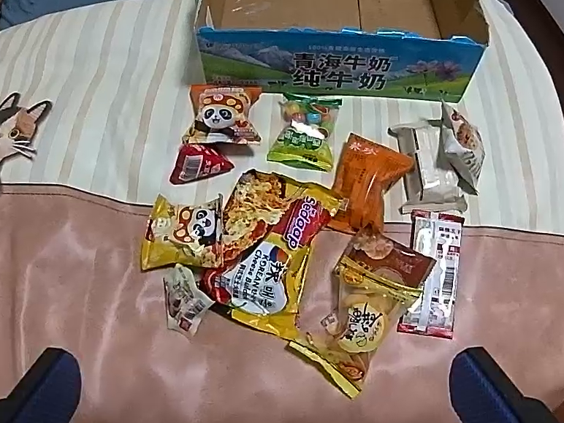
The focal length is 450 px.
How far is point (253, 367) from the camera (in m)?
0.425
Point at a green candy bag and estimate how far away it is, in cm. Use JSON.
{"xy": [306, 131], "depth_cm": 50.6}
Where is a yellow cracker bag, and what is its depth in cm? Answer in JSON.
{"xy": [367, 315], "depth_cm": 40.6}
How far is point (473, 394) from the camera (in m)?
0.099
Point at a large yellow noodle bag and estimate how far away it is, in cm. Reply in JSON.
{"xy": [268, 263], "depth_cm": 44.2}
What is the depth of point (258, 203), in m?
0.472
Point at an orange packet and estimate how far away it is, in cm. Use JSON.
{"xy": [367, 182], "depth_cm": 47.5}
